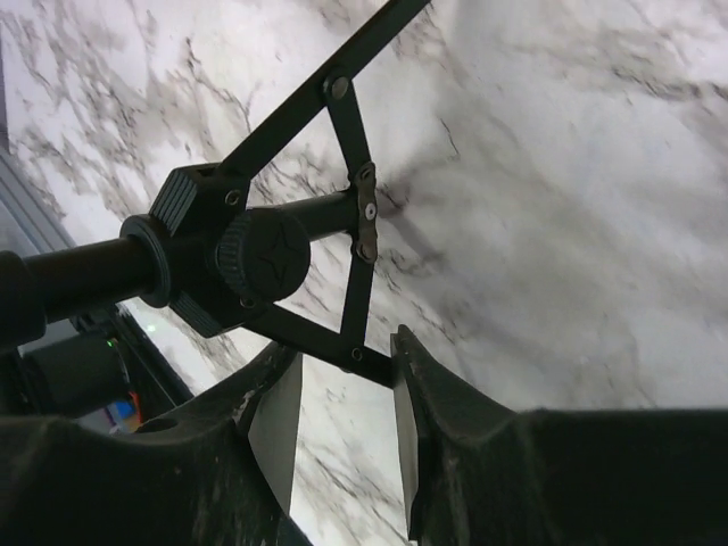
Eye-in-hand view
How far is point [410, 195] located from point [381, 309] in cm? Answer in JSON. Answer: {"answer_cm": 5.2}
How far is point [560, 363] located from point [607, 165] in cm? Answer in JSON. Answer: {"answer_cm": 6.5}
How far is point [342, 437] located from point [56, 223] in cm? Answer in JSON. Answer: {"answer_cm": 34.7}
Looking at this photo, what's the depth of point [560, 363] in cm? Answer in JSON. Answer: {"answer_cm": 14.9}
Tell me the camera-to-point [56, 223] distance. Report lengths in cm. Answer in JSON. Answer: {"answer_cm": 40.2}
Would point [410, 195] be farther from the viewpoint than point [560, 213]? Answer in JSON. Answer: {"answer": true}
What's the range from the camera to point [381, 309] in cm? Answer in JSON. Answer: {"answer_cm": 19.1}
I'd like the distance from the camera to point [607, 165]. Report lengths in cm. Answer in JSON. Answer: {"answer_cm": 12.5}
